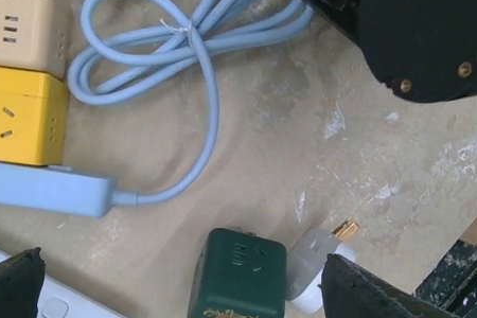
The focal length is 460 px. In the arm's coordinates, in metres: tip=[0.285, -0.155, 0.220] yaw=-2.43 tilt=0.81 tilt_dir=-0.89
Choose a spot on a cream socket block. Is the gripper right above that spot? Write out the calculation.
Cream socket block: pixel (14, 12)
Where the gripper would land: (184, 209)
Error right in the picture ≈ -0.102 m
Error up in the picture ≈ 0.124 m
Picture right, in the arm's axes = (cos(yaw), sin(yaw)) = (cos(-2.43), sin(-2.43)) = (-0.757, -0.653)
Picture up, in the arm's axes = (-sin(yaw), cos(yaw)) = (0.653, -0.757)
Move = error right × picture right + error up × picture up = -0.102 × (-0.757, -0.653) + 0.124 × (0.653, -0.757) = (0.158, -0.027) m
Target = tip + move = (0.285, -0.155) + (0.158, -0.027) = (0.443, -0.182) m
Length of the move = √(0.158² + (-0.027)²) = 0.160 m
Lined up (within 0.02 m)? 0.160 ≥ 0.02, so no
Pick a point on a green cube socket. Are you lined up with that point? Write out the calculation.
Green cube socket: pixel (235, 306)
Where the gripper would land: (184, 209)
Error right in the picture ≈ 0.032 m
Error up in the picture ≈ -0.054 m
Picture right, in the arm's axes = (cos(yaw), sin(yaw)) = (cos(-2.43), sin(-2.43)) = (-0.757, -0.653)
Picture up, in the arm's axes = (-sin(yaw), cos(yaw)) = (0.653, -0.757)
Move = error right × picture right + error up × picture up = 0.032 × (-0.757, -0.653) + (-0.054) × (0.653, -0.757) = (-0.059, 0.020) m
Target = tip + move = (0.285, -0.155) + (-0.059, 0.020) = (0.226, -0.135) m
Length of the move = √((-0.059)² + 0.020²) = 0.062 m
Lined up (within 0.02 m)? 0.062 ≥ 0.02, so no
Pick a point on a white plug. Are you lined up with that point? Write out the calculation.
White plug: pixel (320, 243)
Where the gripper would land: (184, 209)
Error right in the picture ≈ 0.097 m
Error up in the picture ≈ -0.020 m
Picture right, in the arm's axes = (cos(yaw), sin(yaw)) = (cos(-2.43), sin(-2.43)) = (-0.757, -0.653)
Picture up, in the arm's axes = (-sin(yaw), cos(yaw)) = (0.653, -0.757)
Move = error right × picture right + error up × picture up = 0.097 × (-0.757, -0.653) + (-0.020) × (0.653, -0.757) = (-0.086, -0.048) m
Target = tip + move = (0.285, -0.155) + (-0.086, -0.048) = (0.199, -0.203) m
Length of the move = √((-0.086)² + (-0.048)²) = 0.098 m
Lined up (within 0.02 m)? 0.098 ≥ 0.02, so no
